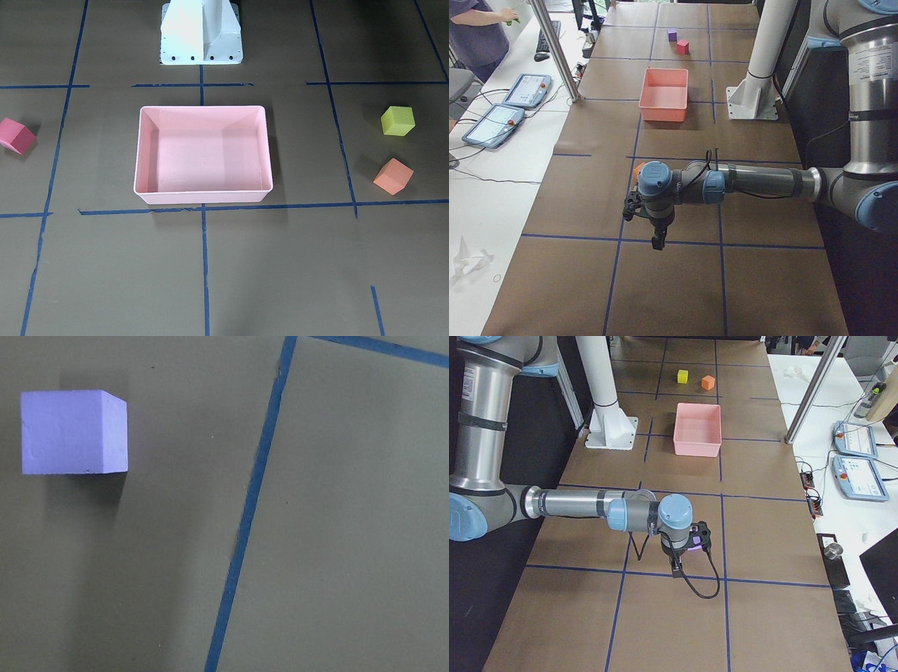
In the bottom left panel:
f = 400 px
The purple block at (73,431) has a width of 8 centimeters.
